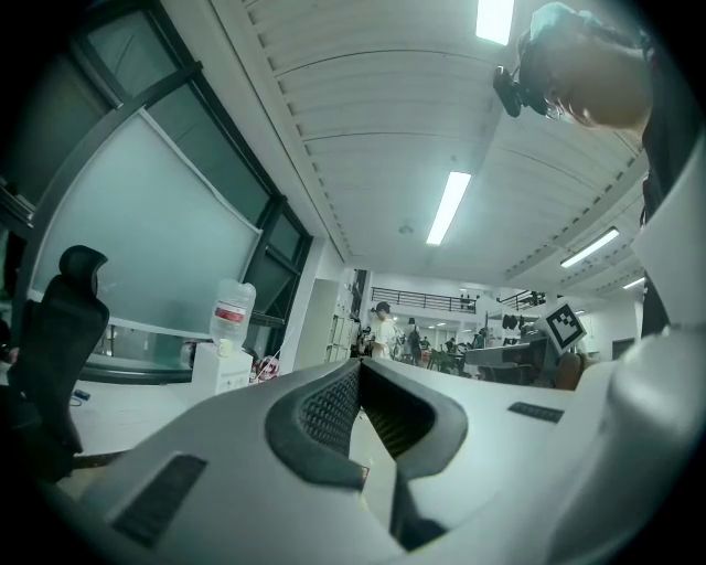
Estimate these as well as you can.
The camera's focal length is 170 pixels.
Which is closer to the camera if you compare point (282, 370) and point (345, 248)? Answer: Point (282, 370)
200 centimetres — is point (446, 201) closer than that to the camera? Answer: Yes
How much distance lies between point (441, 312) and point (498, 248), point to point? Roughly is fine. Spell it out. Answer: Three hundred twenty-two centimetres
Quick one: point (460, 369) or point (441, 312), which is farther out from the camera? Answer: Point (441, 312)
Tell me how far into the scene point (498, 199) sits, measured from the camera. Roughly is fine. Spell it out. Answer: One hundred fifty-four centimetres
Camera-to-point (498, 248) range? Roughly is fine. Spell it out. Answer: Two hundred thirty-seven centimetres
